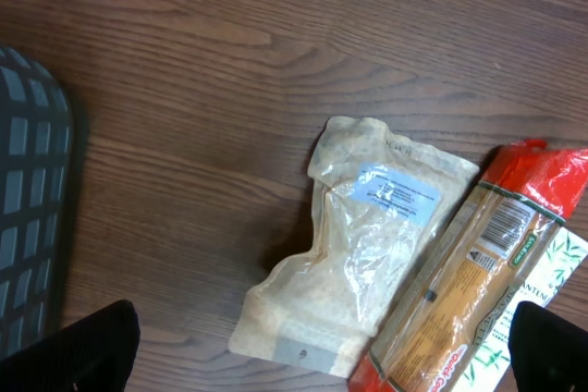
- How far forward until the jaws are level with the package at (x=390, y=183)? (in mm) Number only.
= 189
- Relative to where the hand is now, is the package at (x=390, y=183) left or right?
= right
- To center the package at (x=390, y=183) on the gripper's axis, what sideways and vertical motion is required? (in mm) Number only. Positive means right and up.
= [58, -42]
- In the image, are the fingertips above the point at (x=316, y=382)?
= yes
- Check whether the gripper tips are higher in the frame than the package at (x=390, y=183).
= no
